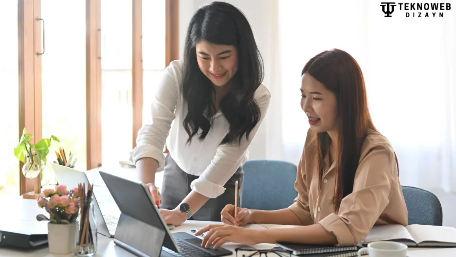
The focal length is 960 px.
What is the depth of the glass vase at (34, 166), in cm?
323.8
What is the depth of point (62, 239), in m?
2.443
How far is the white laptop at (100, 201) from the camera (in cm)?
263.5
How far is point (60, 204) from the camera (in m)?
2.440
